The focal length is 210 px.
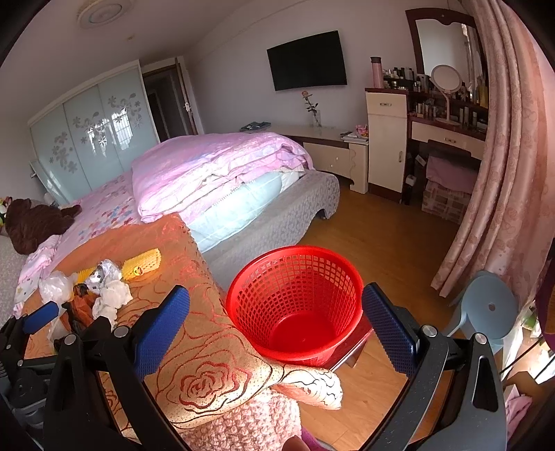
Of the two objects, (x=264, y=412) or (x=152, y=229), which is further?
(x=152, y=229)

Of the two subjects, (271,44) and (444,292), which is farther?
(271,44)

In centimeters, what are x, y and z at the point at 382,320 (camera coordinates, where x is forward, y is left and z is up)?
(8.0, -4.7, -4.1)

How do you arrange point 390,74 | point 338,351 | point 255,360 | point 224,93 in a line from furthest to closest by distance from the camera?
point 224,93 → point 390,74 → point 338,351 → point 255,360

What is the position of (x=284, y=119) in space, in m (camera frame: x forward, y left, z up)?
(2.308, -0.102, 1.293)

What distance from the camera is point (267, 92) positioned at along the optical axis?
2.219m

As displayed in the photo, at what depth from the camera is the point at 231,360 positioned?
0.621 ft

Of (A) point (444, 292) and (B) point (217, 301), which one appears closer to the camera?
(B) point (217, 301)

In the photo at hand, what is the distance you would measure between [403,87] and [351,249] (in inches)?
45.26

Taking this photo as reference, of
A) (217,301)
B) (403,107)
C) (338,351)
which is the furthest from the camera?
(403,107)

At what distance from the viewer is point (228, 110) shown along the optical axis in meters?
3.023

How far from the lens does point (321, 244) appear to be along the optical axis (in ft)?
3.878

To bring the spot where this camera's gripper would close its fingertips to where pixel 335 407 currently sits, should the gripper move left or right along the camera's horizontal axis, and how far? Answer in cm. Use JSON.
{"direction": "right", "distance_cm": 11.1}

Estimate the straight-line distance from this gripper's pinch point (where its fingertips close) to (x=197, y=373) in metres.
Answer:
0.152

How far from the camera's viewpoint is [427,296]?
750 millimetres

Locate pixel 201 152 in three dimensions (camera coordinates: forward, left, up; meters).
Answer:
(1.014, 0.384, 0.392)

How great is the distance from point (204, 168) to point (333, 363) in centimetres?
83.8

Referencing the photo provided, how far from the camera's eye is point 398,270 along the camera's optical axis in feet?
3.008

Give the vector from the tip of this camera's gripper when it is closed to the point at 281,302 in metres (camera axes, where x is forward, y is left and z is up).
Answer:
(0.309, -0.011, -0.121)

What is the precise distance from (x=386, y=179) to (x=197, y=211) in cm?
126.4

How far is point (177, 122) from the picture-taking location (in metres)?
3.396

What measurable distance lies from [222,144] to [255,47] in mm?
1891

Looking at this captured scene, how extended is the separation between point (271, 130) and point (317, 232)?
1.488 meters

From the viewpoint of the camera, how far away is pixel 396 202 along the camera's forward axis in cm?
138.2

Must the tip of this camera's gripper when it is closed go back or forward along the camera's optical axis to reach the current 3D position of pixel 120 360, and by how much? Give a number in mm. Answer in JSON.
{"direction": "back", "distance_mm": 84}

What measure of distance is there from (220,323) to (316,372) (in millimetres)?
159

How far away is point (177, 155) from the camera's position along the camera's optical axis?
3.611 ft
